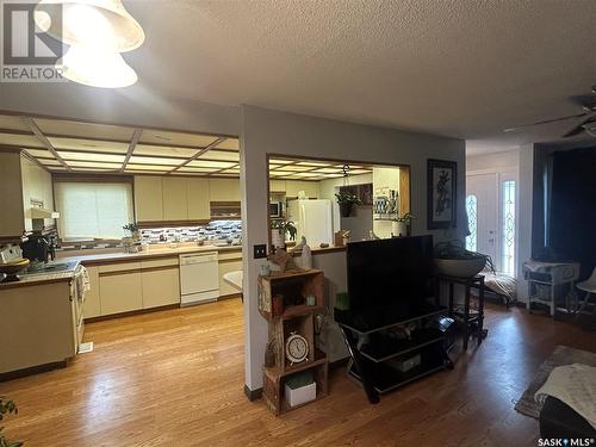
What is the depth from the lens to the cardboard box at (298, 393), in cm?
235.5
